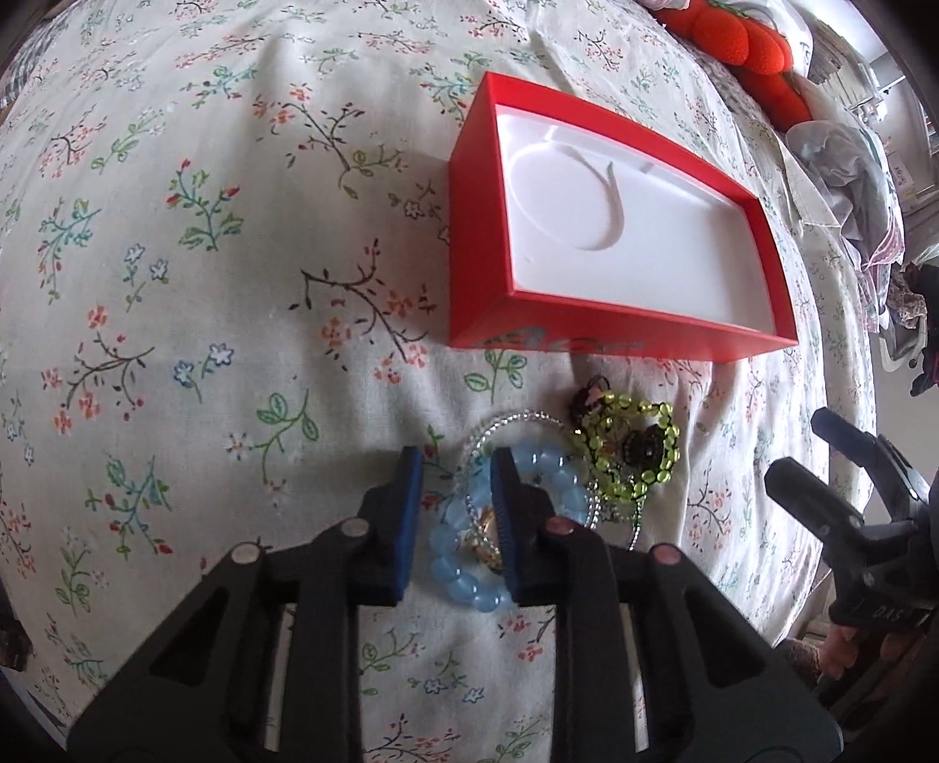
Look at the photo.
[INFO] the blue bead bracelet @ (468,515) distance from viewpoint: 12.5 cm.
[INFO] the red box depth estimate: 12.2 cm.
